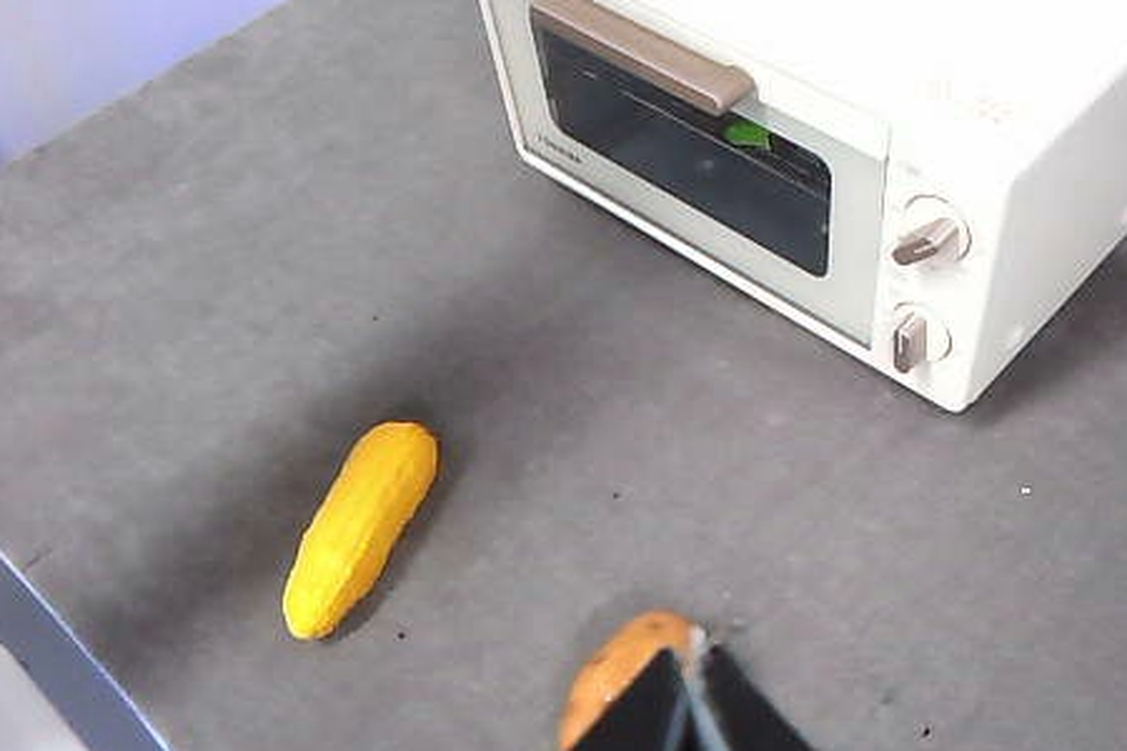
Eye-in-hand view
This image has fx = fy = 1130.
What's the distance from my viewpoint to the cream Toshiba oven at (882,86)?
Maybe 525 millimeters.
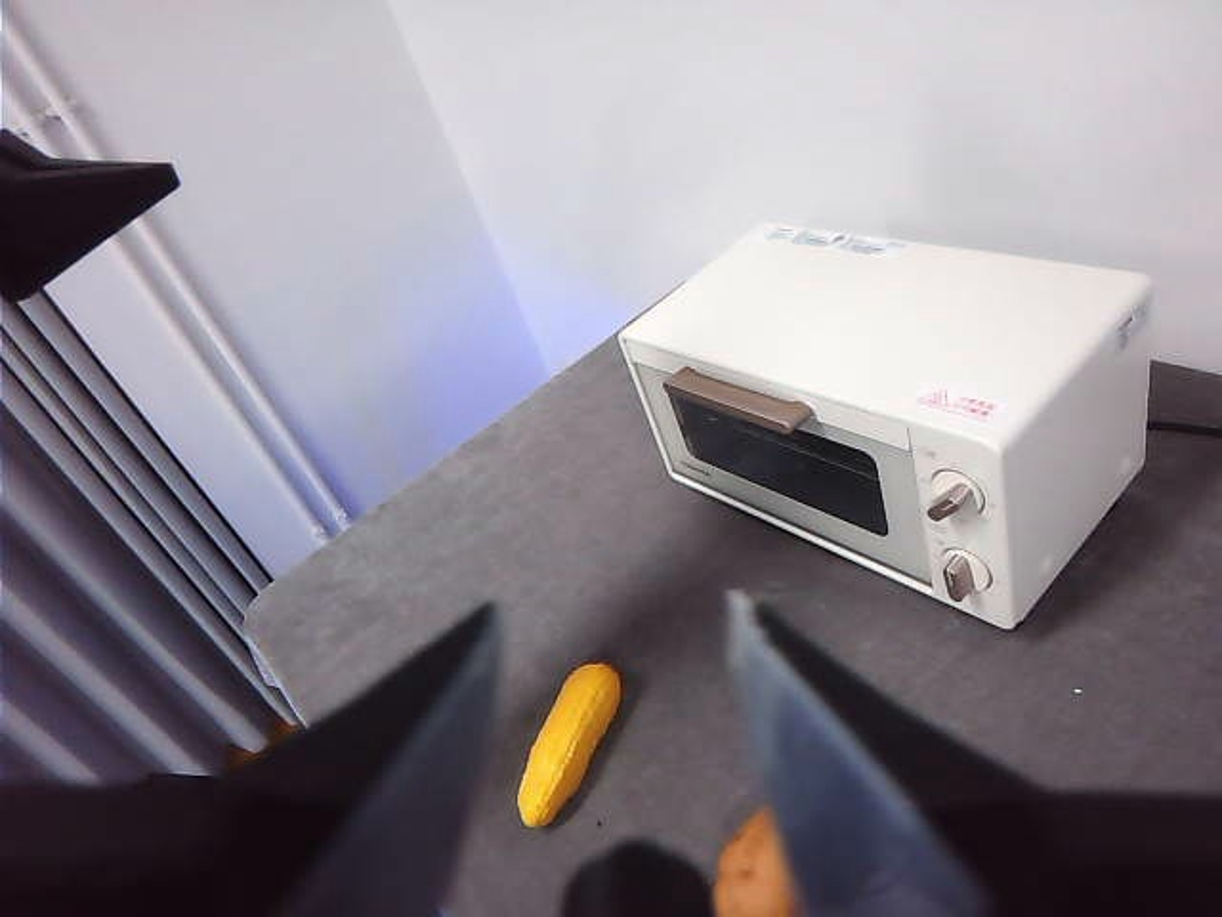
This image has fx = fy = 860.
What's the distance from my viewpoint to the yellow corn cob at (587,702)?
Maybe 670 millimeters.
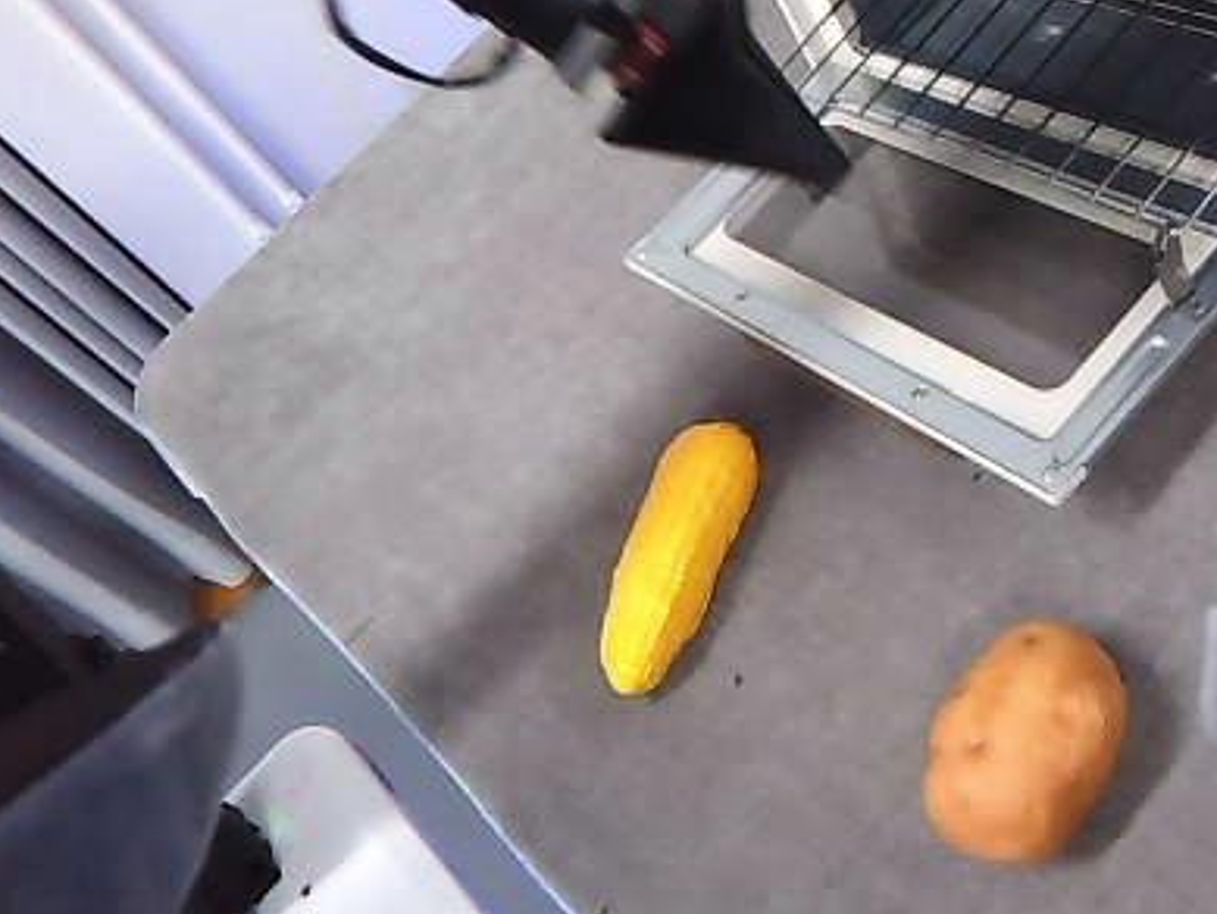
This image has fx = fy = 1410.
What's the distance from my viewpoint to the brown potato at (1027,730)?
Maybe 501 millimeters.
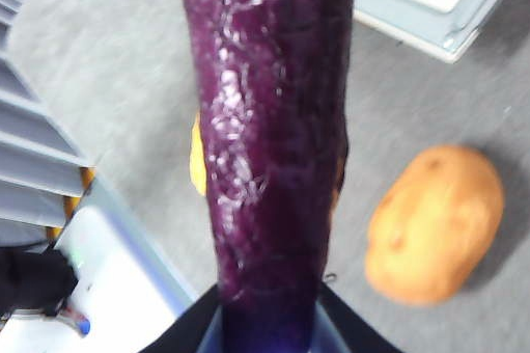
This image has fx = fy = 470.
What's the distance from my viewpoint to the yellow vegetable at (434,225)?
Maybe 245 millimeters.
